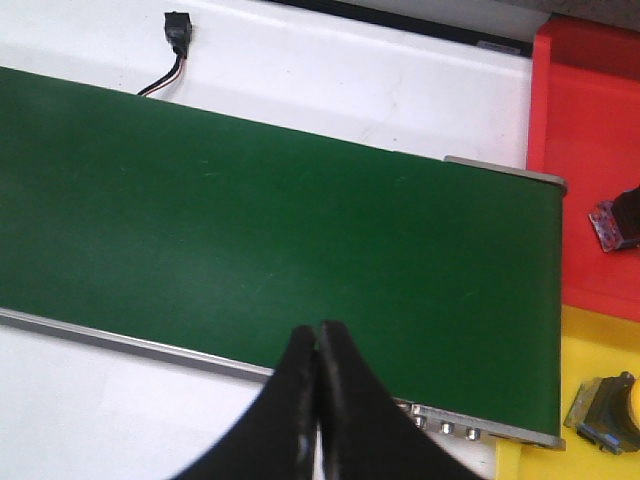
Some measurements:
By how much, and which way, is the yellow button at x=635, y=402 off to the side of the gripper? Right by 0.159 m.
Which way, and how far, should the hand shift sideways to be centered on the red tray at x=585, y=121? Right by 0.218 m.
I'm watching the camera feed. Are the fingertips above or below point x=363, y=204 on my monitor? Below.
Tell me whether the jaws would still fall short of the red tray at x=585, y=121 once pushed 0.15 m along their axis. Yep.
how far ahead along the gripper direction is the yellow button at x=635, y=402 About 0.110 m.
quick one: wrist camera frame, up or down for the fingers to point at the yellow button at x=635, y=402 Down.
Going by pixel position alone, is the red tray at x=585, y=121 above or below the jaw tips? Above.
